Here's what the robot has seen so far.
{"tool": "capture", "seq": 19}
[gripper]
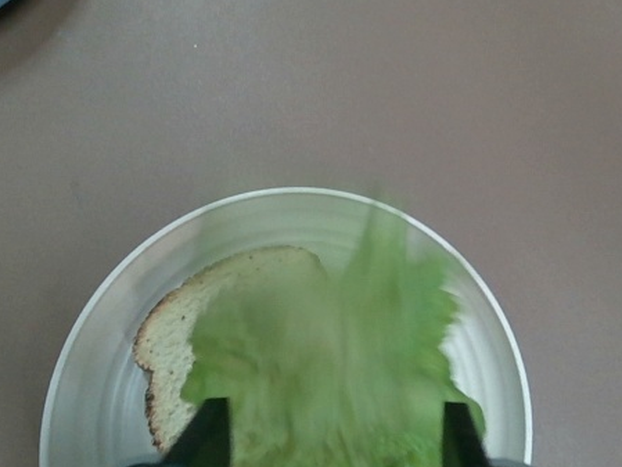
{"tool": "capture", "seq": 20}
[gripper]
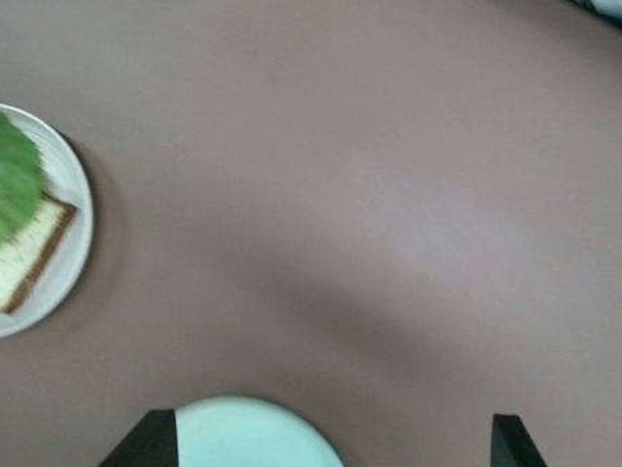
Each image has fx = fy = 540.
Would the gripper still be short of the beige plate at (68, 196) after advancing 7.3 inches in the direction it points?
yes
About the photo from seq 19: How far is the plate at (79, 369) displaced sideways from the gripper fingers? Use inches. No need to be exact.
The left-right offset of the plate at (79, 369) with respect to the end effector is 4 inches to the left.
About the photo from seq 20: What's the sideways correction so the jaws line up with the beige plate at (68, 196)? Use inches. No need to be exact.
Seen from the wrist camera, the beige plate at (68, 196) is offset from the fingertips by 10 inches to the left.
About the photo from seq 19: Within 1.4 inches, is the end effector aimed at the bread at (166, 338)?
no
